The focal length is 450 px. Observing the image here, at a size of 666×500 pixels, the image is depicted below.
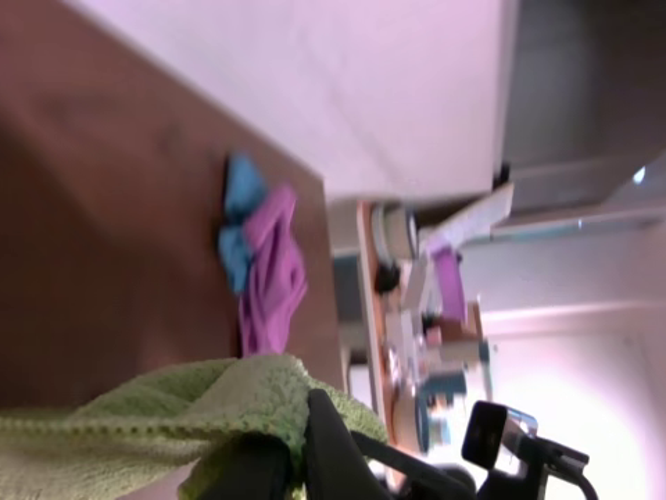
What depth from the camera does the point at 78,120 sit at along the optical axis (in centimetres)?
35.7

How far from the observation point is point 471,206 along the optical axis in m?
1.509

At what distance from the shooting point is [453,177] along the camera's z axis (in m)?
1.224

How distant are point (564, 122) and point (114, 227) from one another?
1.028 metres

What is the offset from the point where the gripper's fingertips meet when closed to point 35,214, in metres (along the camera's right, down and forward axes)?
(-0.206, -0.060, 0.212)

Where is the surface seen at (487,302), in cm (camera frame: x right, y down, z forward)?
(92.3, 31.4, 280.1)

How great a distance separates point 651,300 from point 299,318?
2.591 m

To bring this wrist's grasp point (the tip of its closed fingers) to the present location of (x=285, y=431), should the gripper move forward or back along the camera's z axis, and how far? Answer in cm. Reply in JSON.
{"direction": "back", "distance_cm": 2.2}

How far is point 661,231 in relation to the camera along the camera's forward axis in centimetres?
258.3

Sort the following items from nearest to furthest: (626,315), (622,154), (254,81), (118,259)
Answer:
(118,259) < (254,81) < (622,154) < (626,315)

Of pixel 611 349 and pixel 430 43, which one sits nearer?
pixel 430 43

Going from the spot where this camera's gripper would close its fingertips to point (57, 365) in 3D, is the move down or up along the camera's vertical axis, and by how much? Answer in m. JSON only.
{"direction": "down", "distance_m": 0.050}

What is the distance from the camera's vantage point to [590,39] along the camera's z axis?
2.468 ft

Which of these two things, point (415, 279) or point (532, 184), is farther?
point (532, 184)

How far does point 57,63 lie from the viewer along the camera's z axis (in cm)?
34.4

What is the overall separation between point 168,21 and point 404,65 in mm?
326

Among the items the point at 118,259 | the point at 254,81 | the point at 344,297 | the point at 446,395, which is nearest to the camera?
the point at 118,259

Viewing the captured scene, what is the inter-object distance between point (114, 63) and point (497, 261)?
2635 mm

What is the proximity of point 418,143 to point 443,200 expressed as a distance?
1.858 feet

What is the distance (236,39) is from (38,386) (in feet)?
1.301

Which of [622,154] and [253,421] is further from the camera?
[622,154]

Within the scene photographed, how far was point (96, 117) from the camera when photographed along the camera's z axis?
1.239 feet

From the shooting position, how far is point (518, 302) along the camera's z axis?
2770 millimetres

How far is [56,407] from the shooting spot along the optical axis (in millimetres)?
304

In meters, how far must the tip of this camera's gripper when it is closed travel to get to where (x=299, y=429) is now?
0.021

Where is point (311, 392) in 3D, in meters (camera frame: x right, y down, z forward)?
(-0.004, 0.028, 0.089)

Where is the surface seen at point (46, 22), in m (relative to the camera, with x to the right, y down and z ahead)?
(-0.229, -0.181, 0.338)
